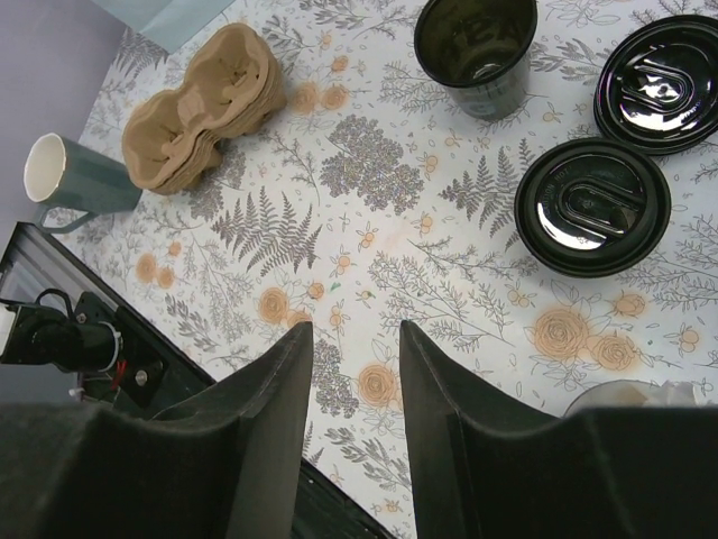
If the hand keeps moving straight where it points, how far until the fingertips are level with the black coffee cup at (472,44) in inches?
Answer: The black coffee cup at (472,44): 12.9 inches.
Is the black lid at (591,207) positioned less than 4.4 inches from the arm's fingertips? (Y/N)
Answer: N
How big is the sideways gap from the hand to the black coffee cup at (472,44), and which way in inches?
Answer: 4.0 inches to the right, roughly.
